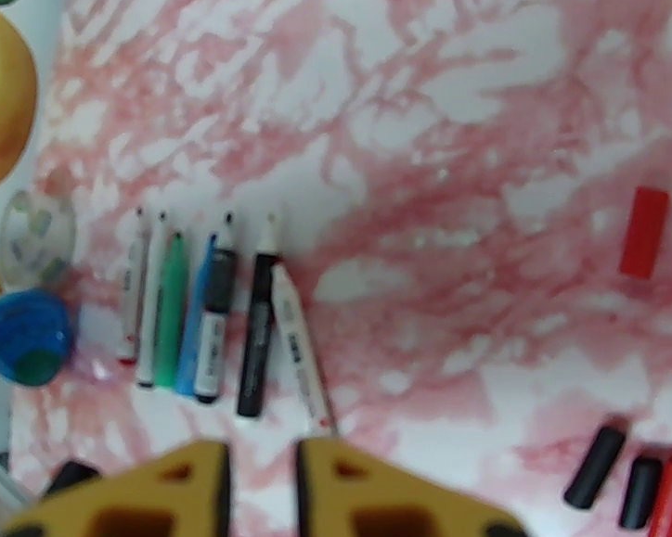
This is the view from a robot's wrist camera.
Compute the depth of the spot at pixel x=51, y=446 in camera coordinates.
574mm
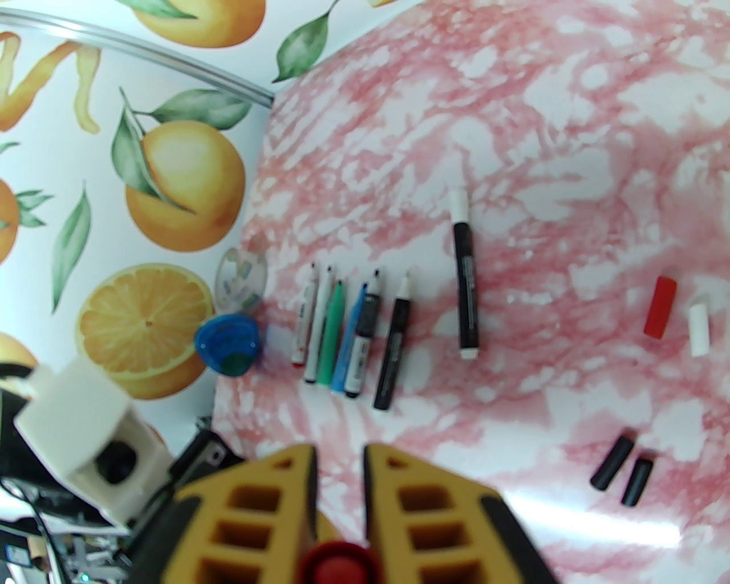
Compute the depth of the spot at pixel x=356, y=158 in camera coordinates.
462mm
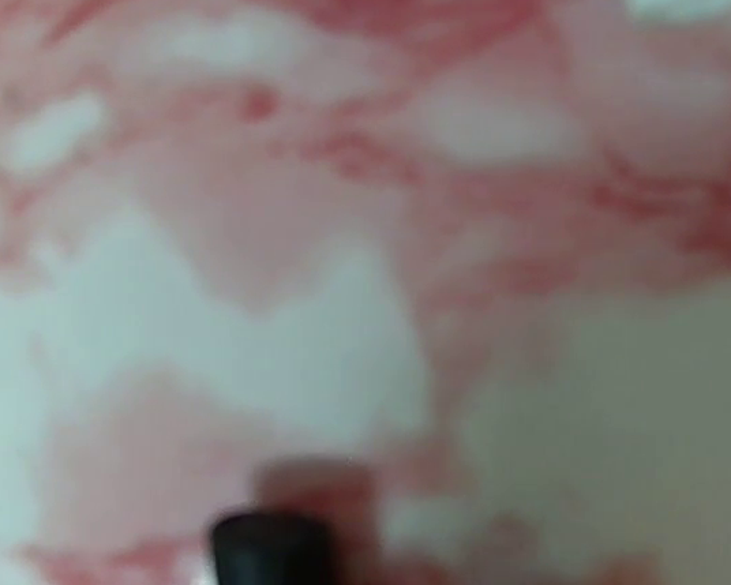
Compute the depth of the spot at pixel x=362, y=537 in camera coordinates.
107mm
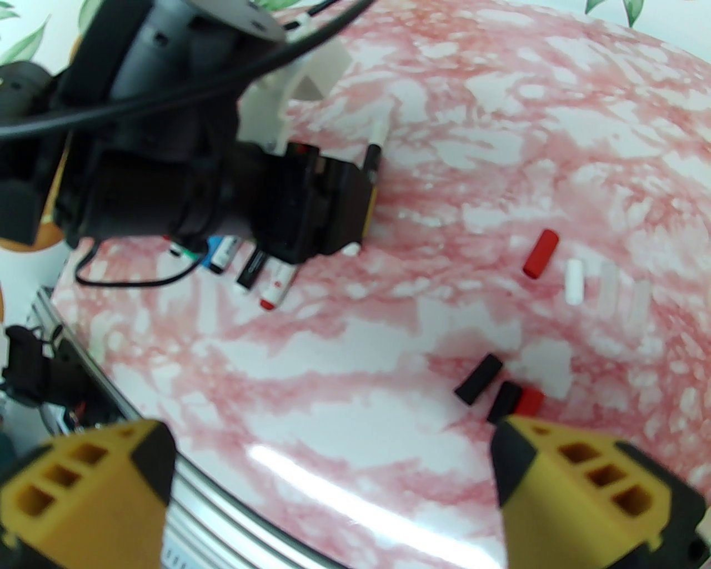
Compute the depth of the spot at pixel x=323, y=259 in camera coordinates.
325mm
